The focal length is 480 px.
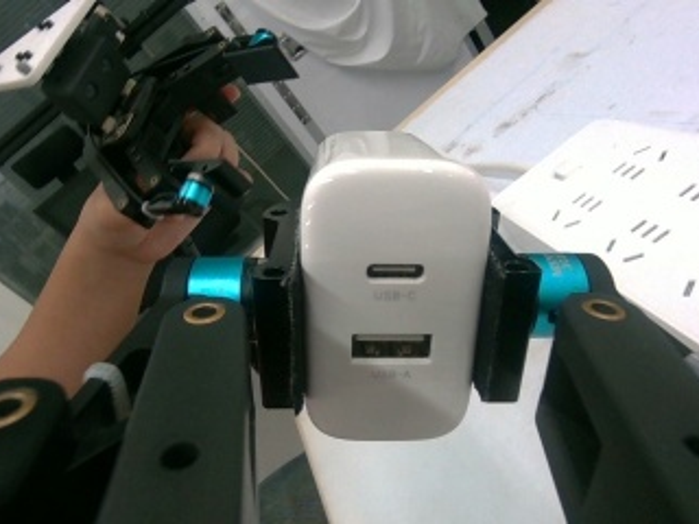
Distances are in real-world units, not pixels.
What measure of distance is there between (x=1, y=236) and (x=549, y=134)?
218.0cm

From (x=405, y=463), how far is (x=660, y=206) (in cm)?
16.8

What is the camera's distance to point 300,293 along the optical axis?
0.085m

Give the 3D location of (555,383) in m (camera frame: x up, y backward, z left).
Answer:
(-0.020, -0.077, -0.033)

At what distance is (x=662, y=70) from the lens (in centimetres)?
34.0

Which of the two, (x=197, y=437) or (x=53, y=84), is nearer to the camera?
(x=197, y=437)

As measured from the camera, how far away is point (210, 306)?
7.5 centimetres

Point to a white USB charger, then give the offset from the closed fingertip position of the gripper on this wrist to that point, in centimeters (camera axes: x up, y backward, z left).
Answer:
[394, 287], offset (0.2, 2.7, -0.2)

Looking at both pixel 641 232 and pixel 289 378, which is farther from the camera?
pixel 641 232

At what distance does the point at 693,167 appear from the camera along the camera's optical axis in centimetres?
21.8

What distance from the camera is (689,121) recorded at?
0.940 ft

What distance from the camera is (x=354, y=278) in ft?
0.279

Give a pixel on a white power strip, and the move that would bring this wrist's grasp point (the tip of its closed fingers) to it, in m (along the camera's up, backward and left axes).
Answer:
(686,249), offset (0.011, -0.076, -0.127)

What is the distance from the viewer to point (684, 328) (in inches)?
6.59

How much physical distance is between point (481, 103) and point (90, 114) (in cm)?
38.2

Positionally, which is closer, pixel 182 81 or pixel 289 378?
pixel 289 378

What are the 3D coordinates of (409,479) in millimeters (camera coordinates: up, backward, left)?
(-104, -228, -29)

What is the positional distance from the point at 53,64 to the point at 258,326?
0.256 m

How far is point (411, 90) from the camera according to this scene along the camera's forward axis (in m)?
1.621
